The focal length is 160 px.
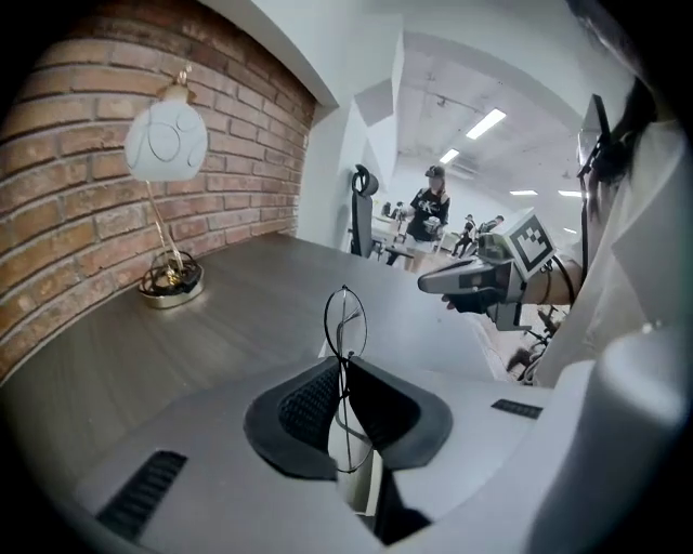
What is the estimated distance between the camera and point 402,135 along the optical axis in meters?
3.301

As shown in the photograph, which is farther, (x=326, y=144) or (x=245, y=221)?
(x=326, y=144)

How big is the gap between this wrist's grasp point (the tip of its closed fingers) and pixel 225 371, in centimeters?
19.0

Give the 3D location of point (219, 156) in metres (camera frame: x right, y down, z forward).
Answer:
(-0.357, -0.357, 0.337)

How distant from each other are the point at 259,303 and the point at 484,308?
39.3cm

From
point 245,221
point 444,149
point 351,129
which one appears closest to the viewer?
point 245,221

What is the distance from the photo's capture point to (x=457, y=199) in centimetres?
365.3

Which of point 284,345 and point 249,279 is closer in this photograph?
point 284,345

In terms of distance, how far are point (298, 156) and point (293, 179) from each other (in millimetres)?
117

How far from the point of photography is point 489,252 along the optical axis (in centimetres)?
18.0

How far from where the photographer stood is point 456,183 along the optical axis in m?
3.532

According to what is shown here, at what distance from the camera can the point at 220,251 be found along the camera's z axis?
448 mm

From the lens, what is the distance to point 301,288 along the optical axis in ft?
1.252

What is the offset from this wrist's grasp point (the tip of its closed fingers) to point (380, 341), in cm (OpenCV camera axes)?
(6.2, 6.1, 17.6)

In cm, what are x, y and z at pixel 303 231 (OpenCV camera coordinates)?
(-22.7, -28.2, 91.2)

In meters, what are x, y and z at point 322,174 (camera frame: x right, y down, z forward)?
(-0.107, -0.541, 0.754)

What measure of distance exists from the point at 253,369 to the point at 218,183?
0.517 m

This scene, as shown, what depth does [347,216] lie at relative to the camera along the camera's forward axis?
3.618ft

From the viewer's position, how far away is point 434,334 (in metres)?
0.327

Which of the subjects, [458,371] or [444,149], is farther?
[444,149]

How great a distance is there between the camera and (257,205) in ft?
1.861

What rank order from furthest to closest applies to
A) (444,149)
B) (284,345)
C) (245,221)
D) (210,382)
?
(444,149) → (245,221) → (284,345) → (210,382)

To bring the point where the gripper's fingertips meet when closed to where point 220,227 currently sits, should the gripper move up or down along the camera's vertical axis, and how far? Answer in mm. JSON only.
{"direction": "up", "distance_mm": 222}

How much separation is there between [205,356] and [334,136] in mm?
958

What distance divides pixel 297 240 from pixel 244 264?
298 mm

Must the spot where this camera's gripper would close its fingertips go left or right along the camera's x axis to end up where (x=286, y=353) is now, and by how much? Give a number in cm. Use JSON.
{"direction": "left", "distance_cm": 9.3}

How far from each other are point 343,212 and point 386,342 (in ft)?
3.003
